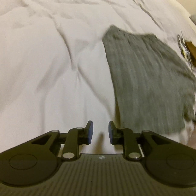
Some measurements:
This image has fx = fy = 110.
Q: Depth of point (173, 77) minus depth of point (155, 123) in millimeters?
A: 91 mm
Q: More than 120 mm between the camera and point (63, 26)? True or false?
A: true
Q: point (186, 77) vs the bed at (36, 67), which is further away
A: point (186, 77)
